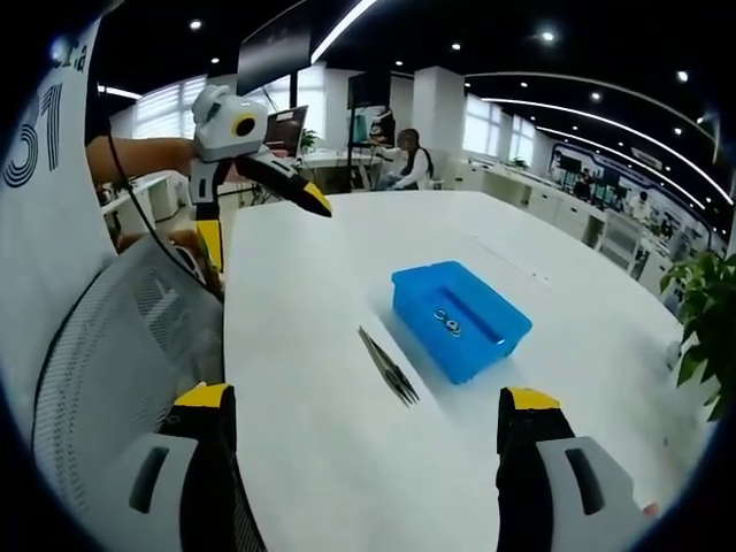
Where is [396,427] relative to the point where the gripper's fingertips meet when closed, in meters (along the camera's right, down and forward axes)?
(0.021, 0.078, 0.077)

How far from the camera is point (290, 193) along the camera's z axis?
266 mm

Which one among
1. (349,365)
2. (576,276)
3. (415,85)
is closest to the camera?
(349,365)

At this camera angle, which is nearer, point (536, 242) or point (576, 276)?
point (576, 276)

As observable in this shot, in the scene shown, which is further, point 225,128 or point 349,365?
point 349,365

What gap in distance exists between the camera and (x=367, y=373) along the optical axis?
0.26 m

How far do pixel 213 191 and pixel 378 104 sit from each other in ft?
6.34

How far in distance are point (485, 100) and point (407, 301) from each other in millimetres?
6008

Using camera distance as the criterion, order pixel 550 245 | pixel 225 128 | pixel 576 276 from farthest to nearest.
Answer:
pixel 550 245, pixel 576 276, pixel 225 128

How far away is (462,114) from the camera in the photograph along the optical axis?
350.6 cm

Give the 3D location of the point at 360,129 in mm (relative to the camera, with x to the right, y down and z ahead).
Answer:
(-82, -1277, 1758)

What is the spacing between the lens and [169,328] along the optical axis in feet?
0.72

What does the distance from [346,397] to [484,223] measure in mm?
702

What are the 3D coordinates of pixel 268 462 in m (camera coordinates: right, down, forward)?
(-0.090, 0.161, 0.158)

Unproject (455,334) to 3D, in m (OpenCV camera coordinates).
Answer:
(0.114, 0.070, 0.307)

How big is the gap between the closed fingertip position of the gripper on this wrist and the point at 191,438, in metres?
0.10

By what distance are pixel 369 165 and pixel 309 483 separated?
8.259ft

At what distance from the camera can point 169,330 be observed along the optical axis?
0.22 m

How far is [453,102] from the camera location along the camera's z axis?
130.42 inches

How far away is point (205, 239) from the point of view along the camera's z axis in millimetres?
202

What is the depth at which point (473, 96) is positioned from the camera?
3778 millimetres

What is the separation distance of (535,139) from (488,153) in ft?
5.41

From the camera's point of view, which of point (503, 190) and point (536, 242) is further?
point (503, 190)

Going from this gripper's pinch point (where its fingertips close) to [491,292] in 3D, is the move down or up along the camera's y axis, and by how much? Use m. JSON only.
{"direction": "up", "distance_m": 0.046}

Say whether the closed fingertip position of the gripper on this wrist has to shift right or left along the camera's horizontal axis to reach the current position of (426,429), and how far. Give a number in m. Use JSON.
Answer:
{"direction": "right", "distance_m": 0.050}

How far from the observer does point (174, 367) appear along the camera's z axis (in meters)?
0.20

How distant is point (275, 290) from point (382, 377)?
0.22m
